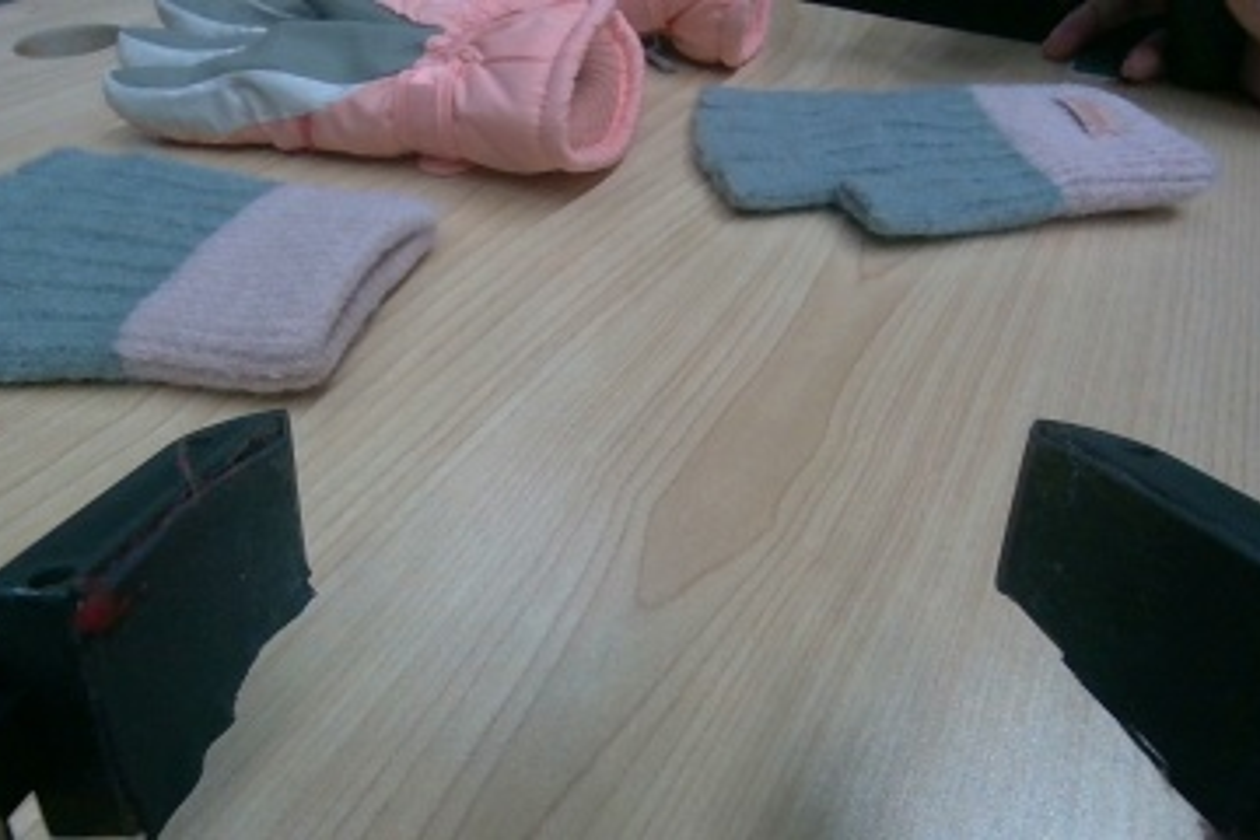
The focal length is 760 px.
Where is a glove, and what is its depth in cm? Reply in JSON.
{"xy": [943, 162], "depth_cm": 25.0}
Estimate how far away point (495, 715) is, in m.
0.127
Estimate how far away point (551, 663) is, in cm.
13.4
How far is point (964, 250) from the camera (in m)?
0.232
